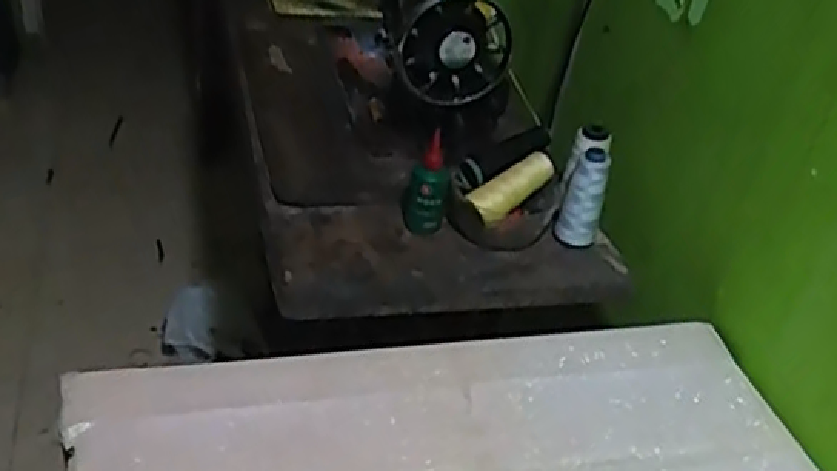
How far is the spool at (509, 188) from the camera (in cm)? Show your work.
Edges: (476, 211), (553, 163)
Real size ≈ 10.0 cm
Size in pixels = √((553 − 476)² + (211 − 163)²) = 91 px
Focal length ≈ 900 px
Depth = focal length × real size / size in pixels = 900 × 10.0 / 91 = 98.9 cm
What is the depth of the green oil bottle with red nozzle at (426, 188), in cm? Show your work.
Edges: (437, 128), (419, 235)
Real size ≈ 11.9 cm
Size in pixels = √((437 − 419)² + (235 − 128)²) = 109 px
Depth = focal length × real size / size in pixels = 900 × 11.9 / 109 = 98.3 cm
